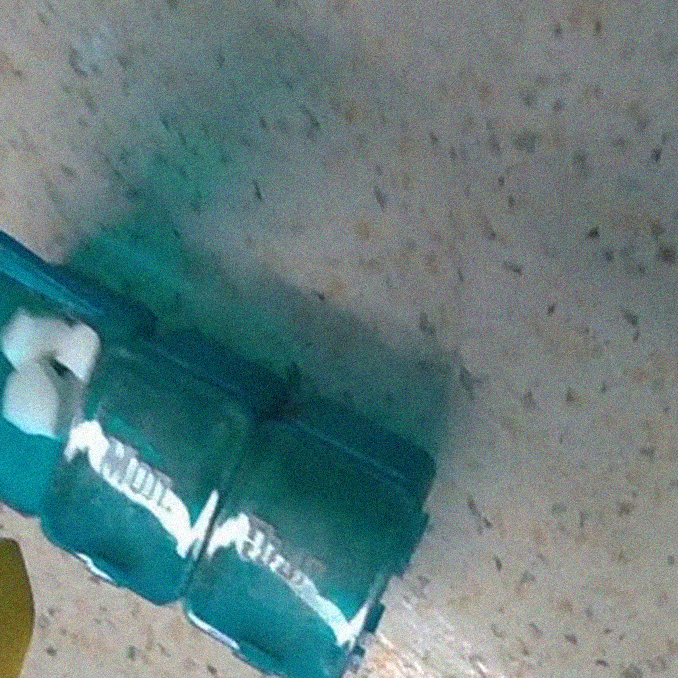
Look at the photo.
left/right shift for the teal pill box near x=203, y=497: 1.0 in left
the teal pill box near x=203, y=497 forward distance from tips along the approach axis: 1.2 in
